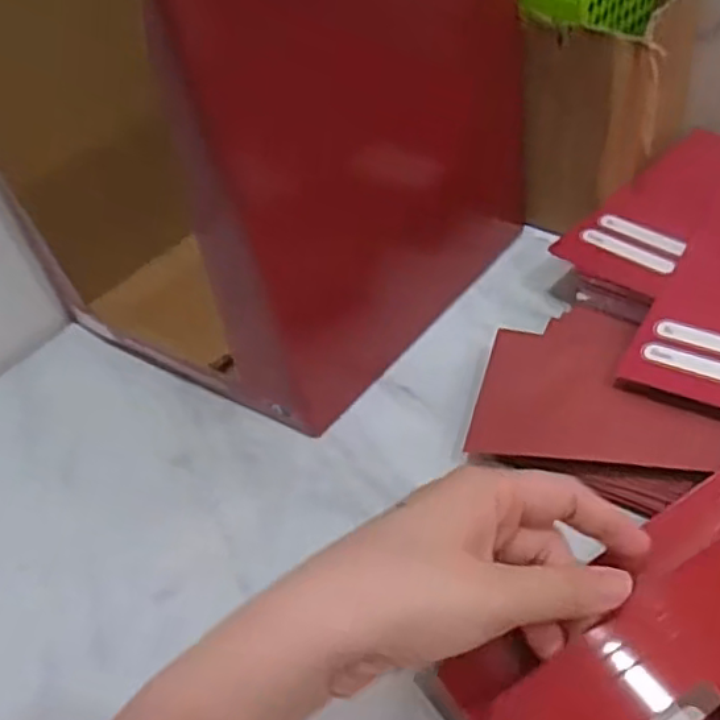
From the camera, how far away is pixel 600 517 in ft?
1.024

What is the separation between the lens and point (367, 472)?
43.9 cm

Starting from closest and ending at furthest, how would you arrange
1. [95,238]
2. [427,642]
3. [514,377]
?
[427,642] → [514,377] → [95,238]

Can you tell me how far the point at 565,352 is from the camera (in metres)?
0.444

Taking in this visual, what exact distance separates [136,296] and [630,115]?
1.104 feet

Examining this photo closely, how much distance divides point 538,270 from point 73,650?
0.351 metres

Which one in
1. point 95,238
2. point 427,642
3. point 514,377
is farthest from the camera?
point 95,238

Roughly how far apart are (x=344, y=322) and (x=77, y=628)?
0.217 meters

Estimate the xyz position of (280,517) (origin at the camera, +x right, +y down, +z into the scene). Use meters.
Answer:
(-0.037, 0.083, 0.423)

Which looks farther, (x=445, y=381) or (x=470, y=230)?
(x=470, y=230)

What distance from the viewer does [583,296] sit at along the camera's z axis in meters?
0.485

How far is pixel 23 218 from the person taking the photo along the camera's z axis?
20.99 inches

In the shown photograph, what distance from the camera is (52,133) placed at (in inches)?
20.83

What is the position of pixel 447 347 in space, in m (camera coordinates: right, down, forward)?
(0.057, -0.006, 0.491)

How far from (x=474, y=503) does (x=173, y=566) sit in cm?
19.0

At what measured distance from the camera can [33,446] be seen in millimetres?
501

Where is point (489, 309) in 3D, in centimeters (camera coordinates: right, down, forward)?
(8.7, -3.0, 51.2)

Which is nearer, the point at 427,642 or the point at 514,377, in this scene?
the point at 427,642

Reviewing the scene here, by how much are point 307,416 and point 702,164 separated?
313mm

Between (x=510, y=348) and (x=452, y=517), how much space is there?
0.197m

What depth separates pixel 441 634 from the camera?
0.843 feet

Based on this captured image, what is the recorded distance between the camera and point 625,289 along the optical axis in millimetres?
457
